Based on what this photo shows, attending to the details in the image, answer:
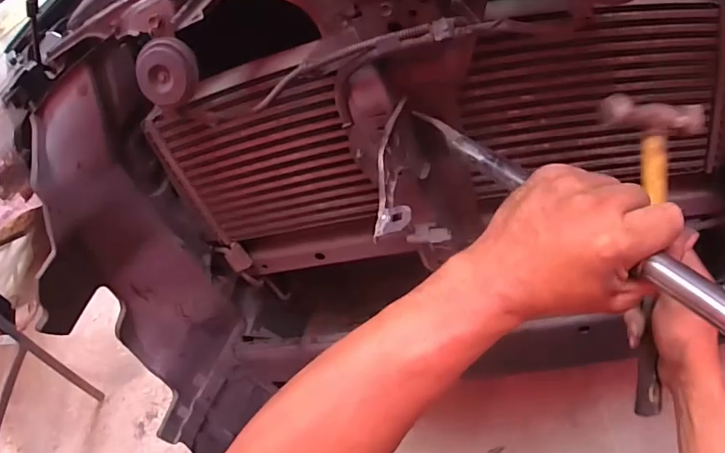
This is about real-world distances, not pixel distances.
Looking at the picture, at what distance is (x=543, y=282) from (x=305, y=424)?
0.534 ft

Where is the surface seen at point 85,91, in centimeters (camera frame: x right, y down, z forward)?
(-29.7, -14.3, 46.0)

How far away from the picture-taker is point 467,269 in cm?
30.5

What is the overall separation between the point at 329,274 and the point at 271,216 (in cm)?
27.3

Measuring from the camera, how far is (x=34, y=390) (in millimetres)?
1823

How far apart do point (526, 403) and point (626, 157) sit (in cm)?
79.8

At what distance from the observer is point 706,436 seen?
1.031ft

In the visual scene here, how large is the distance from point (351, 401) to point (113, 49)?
0.446 metres

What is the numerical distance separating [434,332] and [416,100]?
23.3cm

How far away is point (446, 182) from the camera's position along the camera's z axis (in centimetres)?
51.4

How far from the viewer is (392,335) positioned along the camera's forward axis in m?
0.301

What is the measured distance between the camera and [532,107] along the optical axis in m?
0.463

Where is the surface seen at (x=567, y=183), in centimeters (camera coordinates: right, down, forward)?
(11.2, -2.5, 26.5)

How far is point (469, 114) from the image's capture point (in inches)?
18.92

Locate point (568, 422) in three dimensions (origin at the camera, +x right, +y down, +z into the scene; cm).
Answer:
(45.0, 44.2, 100.9)

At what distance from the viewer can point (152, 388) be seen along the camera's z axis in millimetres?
1611

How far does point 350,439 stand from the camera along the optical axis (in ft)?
0.931
